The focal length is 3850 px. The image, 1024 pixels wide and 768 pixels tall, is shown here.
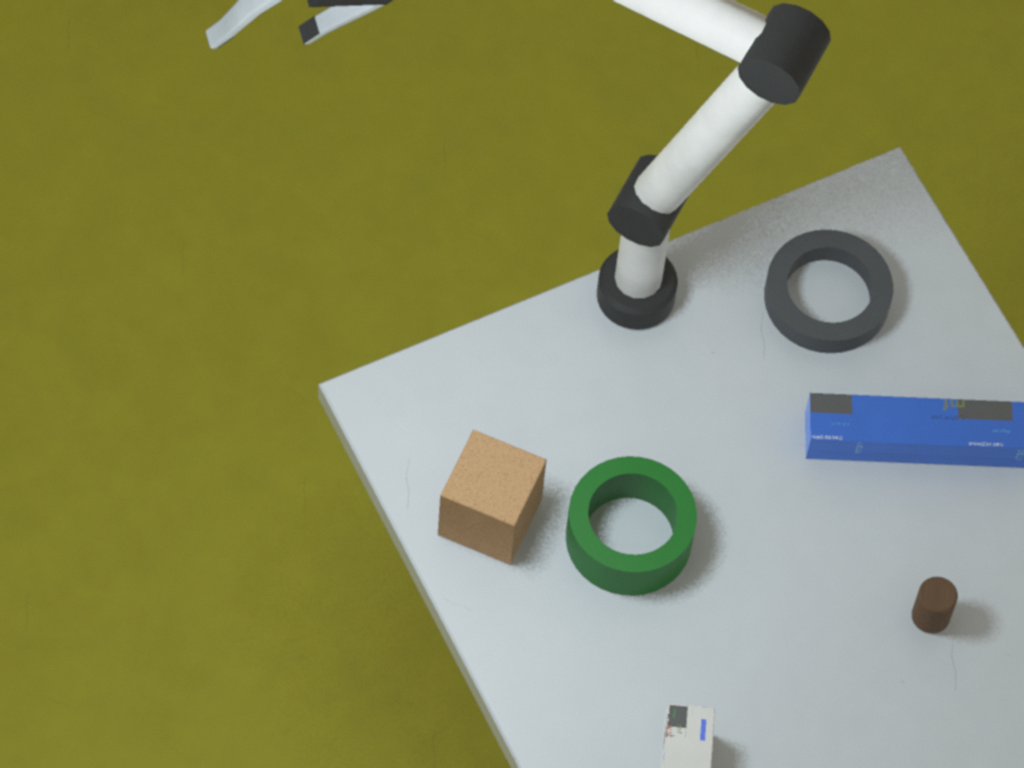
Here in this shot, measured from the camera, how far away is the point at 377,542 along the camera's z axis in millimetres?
4224

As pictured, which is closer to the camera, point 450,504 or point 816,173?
point 450,504

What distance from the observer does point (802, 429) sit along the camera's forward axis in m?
3.348

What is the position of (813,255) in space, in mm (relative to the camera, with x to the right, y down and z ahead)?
(268, -114, 3416)

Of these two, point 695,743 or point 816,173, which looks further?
point 816,173

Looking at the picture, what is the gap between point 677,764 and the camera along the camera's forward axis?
123.58 inches

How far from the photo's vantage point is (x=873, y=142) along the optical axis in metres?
4.493

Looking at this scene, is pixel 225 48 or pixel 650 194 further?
pixel 225 48

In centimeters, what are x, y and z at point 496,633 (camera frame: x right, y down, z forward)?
(-1.3, 21.0, 324.5)

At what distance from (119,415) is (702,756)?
1312mm

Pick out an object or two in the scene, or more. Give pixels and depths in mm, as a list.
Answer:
- box [491, 497]: 3216 mm

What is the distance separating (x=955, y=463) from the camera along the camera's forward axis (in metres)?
3.335

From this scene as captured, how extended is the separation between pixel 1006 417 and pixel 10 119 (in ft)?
5.096

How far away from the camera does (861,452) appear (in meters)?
3.321

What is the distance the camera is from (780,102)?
297.8 centimetres

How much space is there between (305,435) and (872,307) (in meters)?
1.061

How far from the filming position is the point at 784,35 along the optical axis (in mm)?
2952

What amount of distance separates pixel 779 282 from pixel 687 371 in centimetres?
11.5
